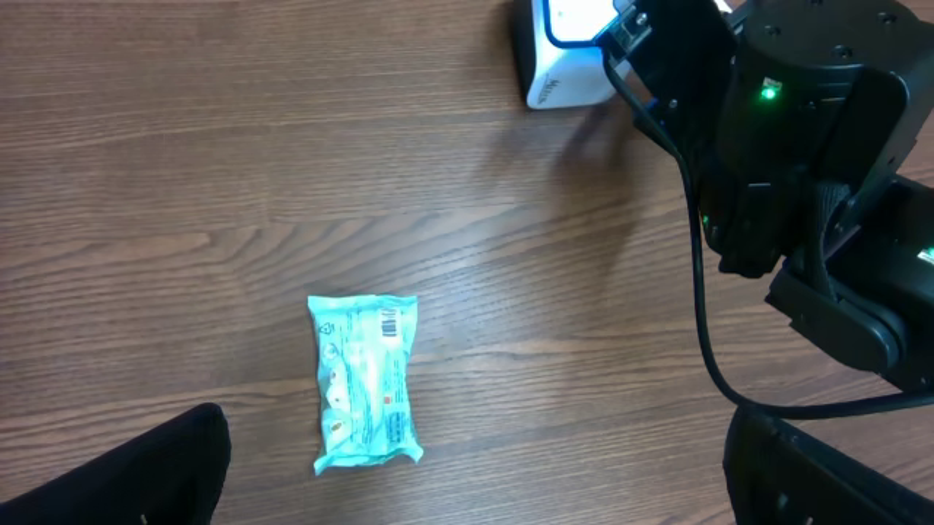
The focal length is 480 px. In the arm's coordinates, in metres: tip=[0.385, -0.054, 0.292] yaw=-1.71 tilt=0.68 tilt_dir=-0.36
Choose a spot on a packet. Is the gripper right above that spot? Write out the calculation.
Packet: at (365, 323)
Going straight down, the gripper lands at: (401, 381)
Gap right in the picture ≈ -0.030 m
Gap up in the picture ≈ 0.044 m
Picture right, in the arm's axes = (cos(yaw), sin(yaw)) = (cos(-1.71), sin(-1.71)) = (-0.139, -0.990)
Picture up, in the arm's axes = (-sin(yaw), cos(yaw)) = (0.990, -0.139)
Move = gap right * picture right + gap up * picture up = -0.030 * (-0.139, -0.990) + 0.044 * (0.990, -0.139) = (0.048, 0.024) m
New position = tip + move = (0.385, -0.054) + (0.048, 0.024) = (0.433, -0.030) m
Distance to move = sqrt(0.048^2 + 0.024^2) = 0.054 m
Lined up (within 0.02 m)? 0.054 >= 0.02, so no
